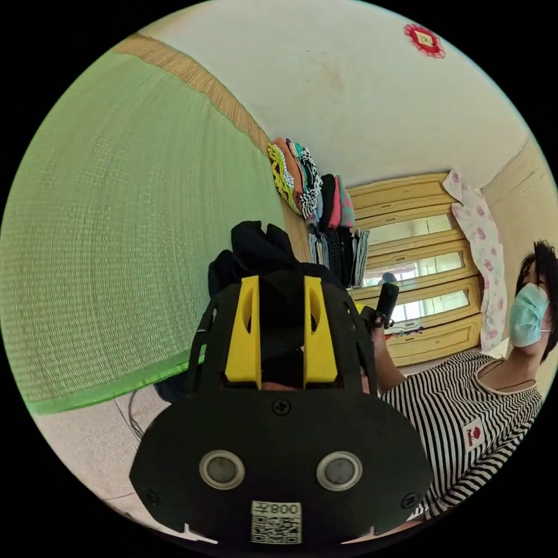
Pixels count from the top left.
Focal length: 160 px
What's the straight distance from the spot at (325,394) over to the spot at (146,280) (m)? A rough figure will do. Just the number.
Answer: 0.23
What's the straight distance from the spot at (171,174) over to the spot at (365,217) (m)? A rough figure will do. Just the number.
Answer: 1.50
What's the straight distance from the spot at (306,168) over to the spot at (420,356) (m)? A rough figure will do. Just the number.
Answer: 1.83
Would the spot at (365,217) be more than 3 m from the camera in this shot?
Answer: No.
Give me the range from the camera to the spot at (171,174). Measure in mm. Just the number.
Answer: 206
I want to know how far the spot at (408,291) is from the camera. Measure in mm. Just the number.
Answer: 1201
